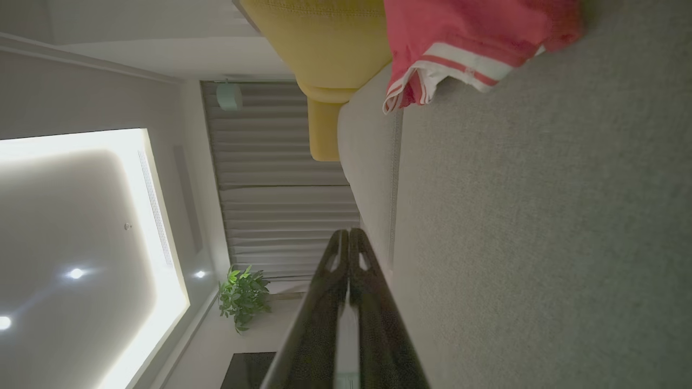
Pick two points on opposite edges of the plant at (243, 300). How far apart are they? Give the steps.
Physical size ≈ 75.1 cm
Edges: (243, 272), (245, 330)
Apparent size = √((245 - 243)² + (330 - 272)²) = 58 px
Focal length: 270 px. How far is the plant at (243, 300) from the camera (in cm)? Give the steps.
Depth = focal length × physical size / apparent size = 270 × 75.1 / 58 = 349.6 cm
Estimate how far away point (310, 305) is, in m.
0.07
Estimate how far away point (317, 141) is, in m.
2.88
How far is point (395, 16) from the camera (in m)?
0.21
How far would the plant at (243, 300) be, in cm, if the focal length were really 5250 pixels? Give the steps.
Depth = focal length × physical size / apparent size = 5250 × 75.1 / 58 = 6797.8 cm
